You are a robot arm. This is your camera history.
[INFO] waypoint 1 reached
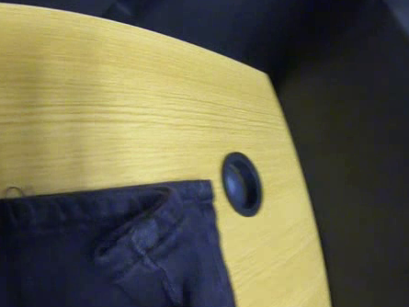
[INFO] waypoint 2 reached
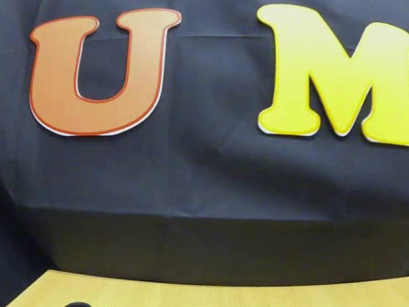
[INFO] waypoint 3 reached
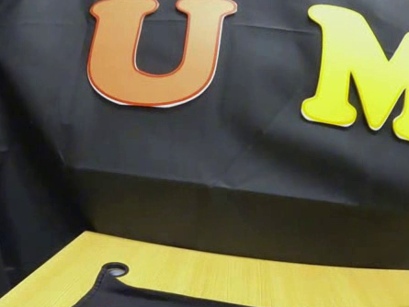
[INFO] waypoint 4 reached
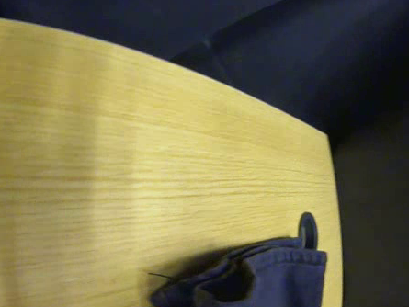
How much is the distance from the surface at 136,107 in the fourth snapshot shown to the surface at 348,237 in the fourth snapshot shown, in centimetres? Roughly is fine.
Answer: 37cm
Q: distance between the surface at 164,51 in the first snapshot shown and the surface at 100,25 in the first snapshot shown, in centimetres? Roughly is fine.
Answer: 6cm
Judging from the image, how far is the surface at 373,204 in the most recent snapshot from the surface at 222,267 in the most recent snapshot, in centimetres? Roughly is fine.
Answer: 30cm
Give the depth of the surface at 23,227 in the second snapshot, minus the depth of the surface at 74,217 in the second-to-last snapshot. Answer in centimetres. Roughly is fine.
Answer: -13cm
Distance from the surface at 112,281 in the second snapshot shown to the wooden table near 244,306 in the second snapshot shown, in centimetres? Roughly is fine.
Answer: 28cm
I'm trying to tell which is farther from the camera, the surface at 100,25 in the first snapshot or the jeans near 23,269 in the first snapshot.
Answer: the surface at 100,25 in the first snapshot
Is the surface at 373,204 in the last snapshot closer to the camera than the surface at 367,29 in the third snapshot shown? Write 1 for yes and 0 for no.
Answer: 1
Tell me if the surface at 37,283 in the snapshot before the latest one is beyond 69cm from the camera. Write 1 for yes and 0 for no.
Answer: 0
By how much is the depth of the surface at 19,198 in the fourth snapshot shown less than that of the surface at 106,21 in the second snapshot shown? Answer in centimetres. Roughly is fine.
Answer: 42cm
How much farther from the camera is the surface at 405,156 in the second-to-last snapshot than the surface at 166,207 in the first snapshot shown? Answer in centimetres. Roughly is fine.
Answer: 38cm
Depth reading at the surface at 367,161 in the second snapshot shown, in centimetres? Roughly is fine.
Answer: 50cm
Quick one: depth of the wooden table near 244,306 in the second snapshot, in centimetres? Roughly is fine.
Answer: 47cm
